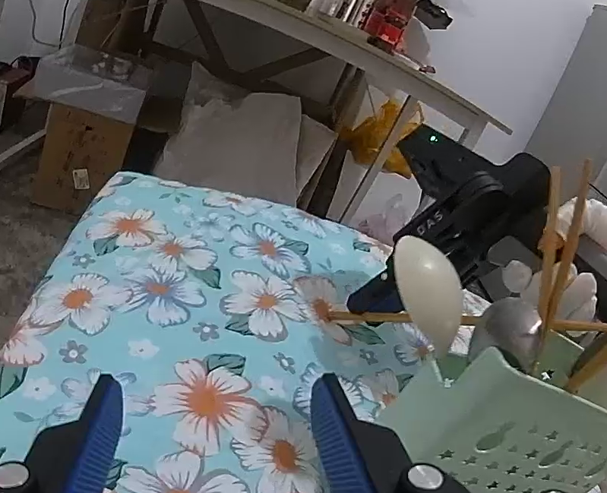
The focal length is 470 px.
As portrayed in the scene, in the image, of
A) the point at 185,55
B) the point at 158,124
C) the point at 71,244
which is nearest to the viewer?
the point at 71,244

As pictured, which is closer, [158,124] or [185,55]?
[158,124]

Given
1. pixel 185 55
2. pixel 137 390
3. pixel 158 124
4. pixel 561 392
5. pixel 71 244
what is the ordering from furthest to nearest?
1. pixel 185 55
2. pixel 158 124
3. pixel 71 244
4. pixel 137 390
5. pixel 561 392

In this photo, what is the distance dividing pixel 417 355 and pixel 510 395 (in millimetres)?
221

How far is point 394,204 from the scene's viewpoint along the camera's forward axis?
1800 mm

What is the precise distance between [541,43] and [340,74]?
3.740 ft

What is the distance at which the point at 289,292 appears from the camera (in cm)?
38.9

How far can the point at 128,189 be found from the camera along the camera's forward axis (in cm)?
45.8

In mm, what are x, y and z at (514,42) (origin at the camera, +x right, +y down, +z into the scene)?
(1103, -1011, 2030)

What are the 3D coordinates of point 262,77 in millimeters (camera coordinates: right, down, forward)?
(-150, -703, 1861)

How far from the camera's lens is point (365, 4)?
1.238m

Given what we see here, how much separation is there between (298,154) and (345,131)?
41.3 cm

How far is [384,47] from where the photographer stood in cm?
130.8

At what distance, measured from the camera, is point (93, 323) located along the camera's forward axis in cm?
28.2

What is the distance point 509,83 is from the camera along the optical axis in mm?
2140

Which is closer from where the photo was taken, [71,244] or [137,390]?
[137,390]

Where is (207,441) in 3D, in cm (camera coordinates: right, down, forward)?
(-5.0, 10.7, 23.6)

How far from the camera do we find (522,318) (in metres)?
0.200

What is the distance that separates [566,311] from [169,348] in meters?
0.257

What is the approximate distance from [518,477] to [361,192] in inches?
56.16

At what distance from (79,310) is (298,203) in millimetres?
1458

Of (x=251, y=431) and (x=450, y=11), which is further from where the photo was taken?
(x=450, y=11)

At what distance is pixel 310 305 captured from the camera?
391 mm
